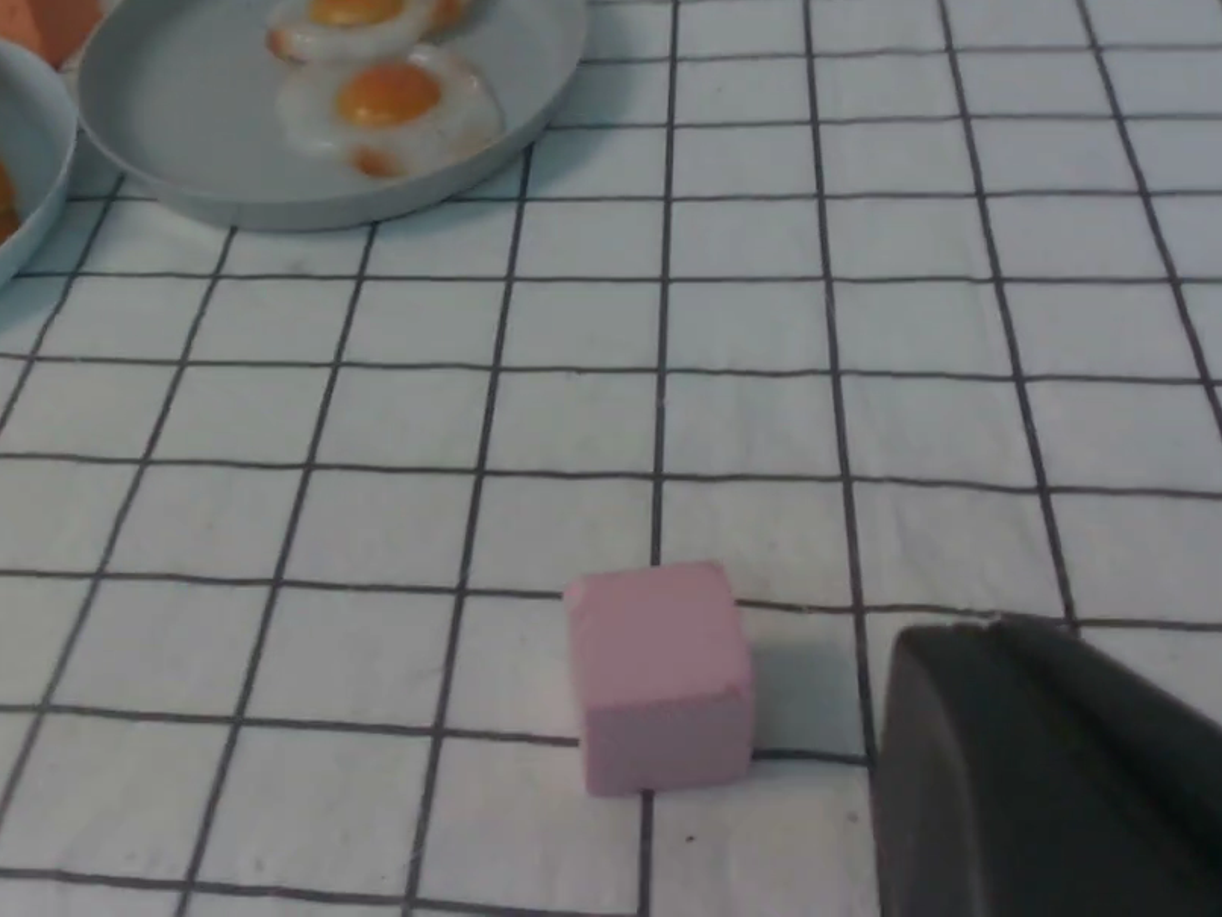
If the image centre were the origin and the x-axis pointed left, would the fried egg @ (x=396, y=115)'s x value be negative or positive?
positive
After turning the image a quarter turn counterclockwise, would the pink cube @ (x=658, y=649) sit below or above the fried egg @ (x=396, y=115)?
above
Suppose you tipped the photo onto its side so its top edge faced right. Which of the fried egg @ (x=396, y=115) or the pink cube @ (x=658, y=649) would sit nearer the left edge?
the pink cube
